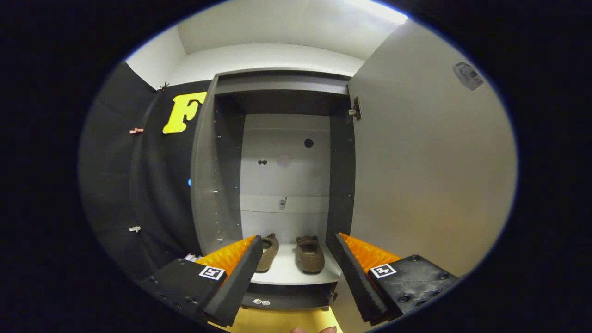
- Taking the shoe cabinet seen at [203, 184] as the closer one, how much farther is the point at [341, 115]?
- 145 mm.
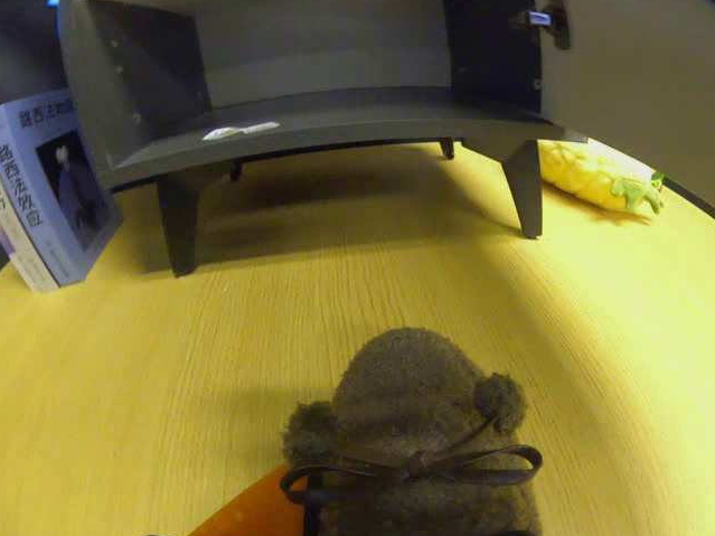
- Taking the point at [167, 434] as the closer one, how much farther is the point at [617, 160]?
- 171 mm.
